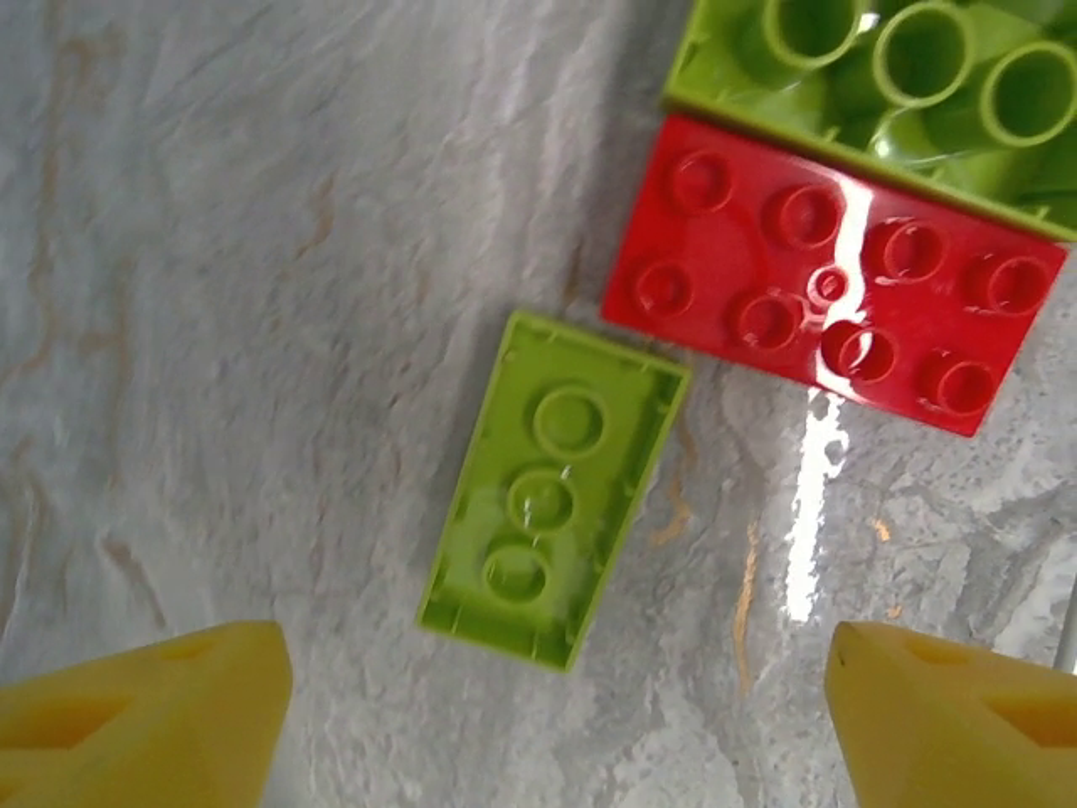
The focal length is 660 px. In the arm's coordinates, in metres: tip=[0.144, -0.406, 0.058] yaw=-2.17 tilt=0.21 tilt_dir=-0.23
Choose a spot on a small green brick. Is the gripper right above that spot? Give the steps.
Small green brick: pixel (552, 489)
Going straight down, the gripper lands at: (568, 549)
Gap right in the image ≈ -0.003 m
Gap up in the image ≈ 0.013 m
Image right, in the arm's axes = (cos(yaw), sin(yaw)) = (cos(-2.17), sin(-2.17)) = (-0.564, -0.826)
Image up, in the arm's axes = (-sin(yaw), cos(yaw)) = (0.826, -0.564)
Move = gap right × image right + gap up × image up = -0.003 × (-0.564, -0.826) + 0.013 × (0.826, -0.564) = (0.012, -0.005) m
Target = tip + move = (0.144, -0.406) + (0.012, -0.005) = (0.156, -0.411) m
Length of the move = √(0.012² + (-0.005)²) = 0.013 m
Lined up (within 0.02 m)? 0.013 < 0.02, so yes
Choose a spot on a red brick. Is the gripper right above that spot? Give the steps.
Red brick: pixel (832, 268)
Going straight down, the gripper lands at: (568, 549)
Gap right in the image ≈ 0.039 m
Gap up in the image ≈ 0.052 m
Image right, in the arm's axes = (cos(yaw), sin(yaw)) = (cos(-2.17), sin(-2.17)) = (-0.564, -0.826)
Image up, in the arm's axes = (-sin(yaw), cos(yaw)) = (0.826, -0.564)
Move = gap right × image right + gap up × image up = 0.039 × (-0.564, -0.826) + 0.052 × (0.826, -0.564) = (0.021, -0.062) m
Target = tip + move = (0.144, -0.406) + (0.021, -0.062) = (0.165, -0.468) m
Length of the move = √(0.021² + (-0.062)²) = 0.065 m
Lined up (within 0.02 m)? 0.065 ≥ 0.02, so no
